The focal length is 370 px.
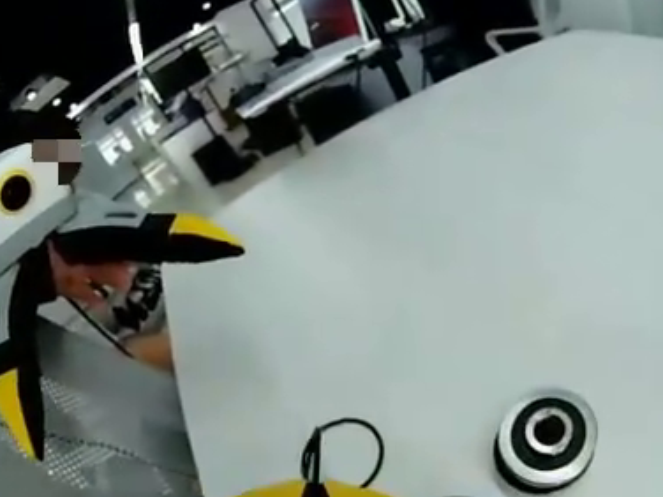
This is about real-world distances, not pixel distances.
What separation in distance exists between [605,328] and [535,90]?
17.03 inches

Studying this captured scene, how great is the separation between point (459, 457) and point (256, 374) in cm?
14.3

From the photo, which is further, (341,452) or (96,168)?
(96,168)

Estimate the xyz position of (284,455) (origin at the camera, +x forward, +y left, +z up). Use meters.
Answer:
(0.173, 0.024, -0.108)

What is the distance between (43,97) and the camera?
3407mm

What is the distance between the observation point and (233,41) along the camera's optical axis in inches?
184.85

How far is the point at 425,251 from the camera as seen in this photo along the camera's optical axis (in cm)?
26.3

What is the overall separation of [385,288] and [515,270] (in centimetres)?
8.8

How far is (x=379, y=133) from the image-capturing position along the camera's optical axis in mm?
521

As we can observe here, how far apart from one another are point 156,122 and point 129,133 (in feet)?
1.29

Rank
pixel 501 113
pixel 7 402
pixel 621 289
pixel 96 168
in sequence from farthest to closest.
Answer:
pixel 96 168
pixel 501 113
pixel 621 289
pixel 7 402

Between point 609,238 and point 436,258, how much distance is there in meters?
0.12

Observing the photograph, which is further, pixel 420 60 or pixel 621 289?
pixel 420 60

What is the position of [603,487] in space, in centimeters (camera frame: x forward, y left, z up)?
(9.5, -11.1, -8.9)

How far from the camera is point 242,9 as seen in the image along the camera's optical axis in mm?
4618

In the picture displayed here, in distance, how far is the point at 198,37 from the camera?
454.2 cm

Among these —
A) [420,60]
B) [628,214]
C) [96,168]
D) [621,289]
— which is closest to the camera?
[621,289]

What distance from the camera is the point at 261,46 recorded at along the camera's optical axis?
486.9 cm

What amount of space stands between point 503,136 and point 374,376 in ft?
1.00

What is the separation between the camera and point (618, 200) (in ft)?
0.71

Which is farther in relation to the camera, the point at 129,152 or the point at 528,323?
the point at 129,152

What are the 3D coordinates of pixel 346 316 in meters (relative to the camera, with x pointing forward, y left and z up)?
(0.243, -0.010, -0.045)

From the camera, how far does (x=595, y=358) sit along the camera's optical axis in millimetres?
143
